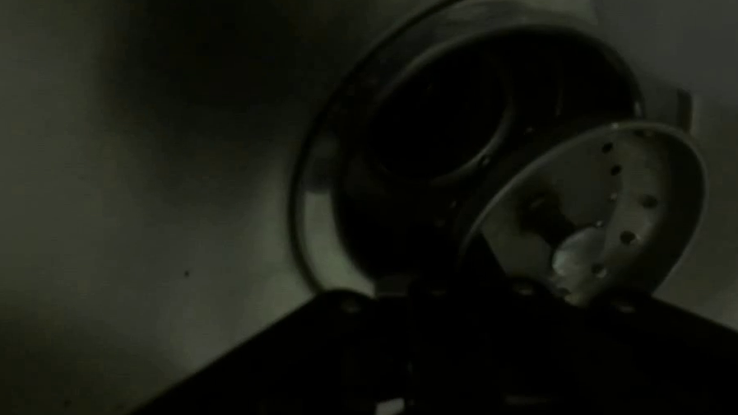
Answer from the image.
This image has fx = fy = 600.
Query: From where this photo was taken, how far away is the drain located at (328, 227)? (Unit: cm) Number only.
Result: 15.0
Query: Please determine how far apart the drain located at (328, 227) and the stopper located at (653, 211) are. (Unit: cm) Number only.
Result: 8.7
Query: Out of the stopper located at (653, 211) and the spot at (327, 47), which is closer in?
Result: spot at (327, 47)
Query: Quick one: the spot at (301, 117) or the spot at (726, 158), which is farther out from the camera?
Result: spot at (726, 158)
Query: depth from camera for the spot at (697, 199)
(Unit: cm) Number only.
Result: 16.4
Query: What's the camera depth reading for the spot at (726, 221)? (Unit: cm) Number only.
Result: 20.6
